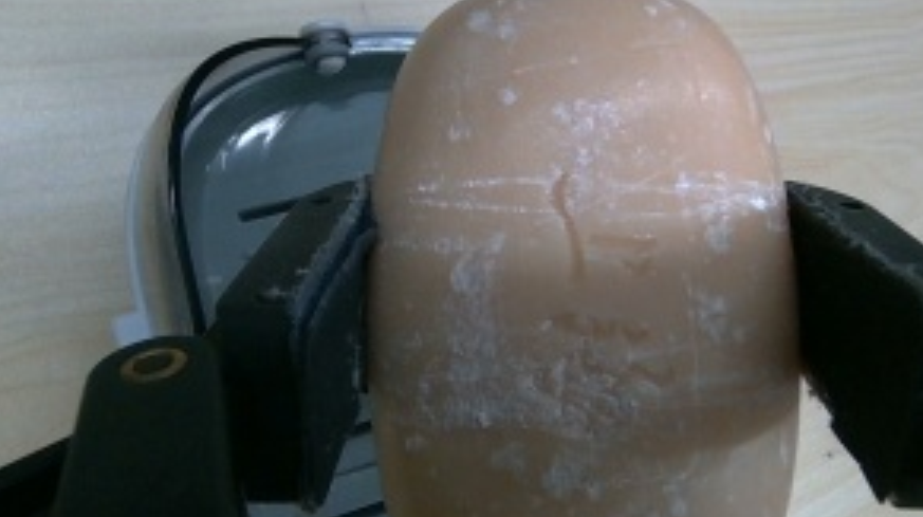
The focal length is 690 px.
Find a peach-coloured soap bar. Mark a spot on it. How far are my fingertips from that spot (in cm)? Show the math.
Where the fingertips would meet: pixel (575, 233), depth: about 11.4 cm
Peach-coloured soap bar: pixel (585, 306), depth: about 7.3 cm
Forward = object depth - fingertip depth = 7.3 - 11.4 = -4.1 cm
Right of the fingertips: about -0.2 cm
Down from the fingertips: about 0.5 cm
Total distance = sqrt(forward^2 + right^2 + down^2) = sqrt((-4.1)^2 + (-0.2)^2 + 0.5^2) = 4.1 cm
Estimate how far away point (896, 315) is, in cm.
7.1
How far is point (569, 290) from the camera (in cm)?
7.3
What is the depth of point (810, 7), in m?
0.292
